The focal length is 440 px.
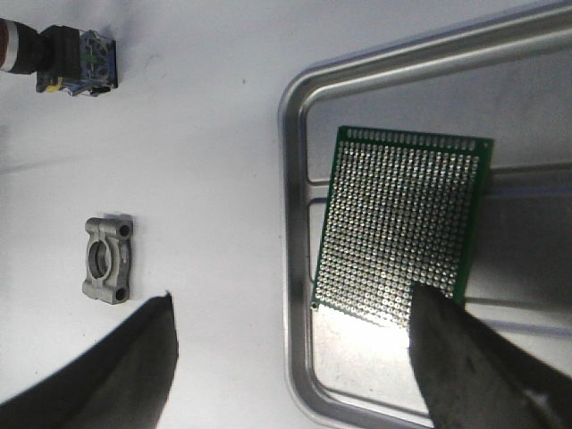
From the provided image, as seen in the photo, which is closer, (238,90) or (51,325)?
(238,90)

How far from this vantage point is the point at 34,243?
0.371 meters

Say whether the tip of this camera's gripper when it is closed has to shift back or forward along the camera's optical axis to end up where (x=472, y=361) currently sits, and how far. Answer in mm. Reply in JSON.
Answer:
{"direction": "back", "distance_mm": 35}

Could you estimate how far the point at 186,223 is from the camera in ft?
0.823

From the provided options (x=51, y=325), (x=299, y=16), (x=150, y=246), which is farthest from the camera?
(x=51, y=325)

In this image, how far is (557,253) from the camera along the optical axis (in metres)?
0.138

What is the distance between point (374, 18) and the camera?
0.584 feet

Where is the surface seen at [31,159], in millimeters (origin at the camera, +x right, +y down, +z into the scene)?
(-212, -38, 374)

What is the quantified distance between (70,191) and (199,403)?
0.615ft

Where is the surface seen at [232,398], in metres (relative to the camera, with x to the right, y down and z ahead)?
(-0.026, 0.100, 0.229)

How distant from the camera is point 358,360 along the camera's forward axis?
18.1 cm

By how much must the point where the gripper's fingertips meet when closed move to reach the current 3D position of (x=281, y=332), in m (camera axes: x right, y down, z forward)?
(-0.004, 0.029, 0.093)

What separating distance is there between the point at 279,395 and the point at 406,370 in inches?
2.74

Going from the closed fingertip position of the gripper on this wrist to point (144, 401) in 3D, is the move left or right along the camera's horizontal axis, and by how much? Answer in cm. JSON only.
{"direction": "left", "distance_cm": 3.2}

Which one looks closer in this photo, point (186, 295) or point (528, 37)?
point (528, 37)

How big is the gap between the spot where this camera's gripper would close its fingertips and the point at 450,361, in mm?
40

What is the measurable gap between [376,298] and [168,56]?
0.183m

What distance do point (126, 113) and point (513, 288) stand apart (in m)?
0.242

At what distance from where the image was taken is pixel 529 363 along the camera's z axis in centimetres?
7.7

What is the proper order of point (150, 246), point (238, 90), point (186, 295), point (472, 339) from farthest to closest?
1. point (150, 246)
2. point (186, 295)
3. point (238, 90)
4. point (472, 339)

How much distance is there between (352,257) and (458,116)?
0.220 ft

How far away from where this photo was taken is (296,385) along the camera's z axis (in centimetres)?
19.2

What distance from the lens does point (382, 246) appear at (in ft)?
0.566

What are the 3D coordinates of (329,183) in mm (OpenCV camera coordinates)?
(20, -9, 188)

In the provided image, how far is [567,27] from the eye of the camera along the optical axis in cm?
13.4

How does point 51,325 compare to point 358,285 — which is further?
point 51,325

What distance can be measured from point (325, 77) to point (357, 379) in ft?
0.412
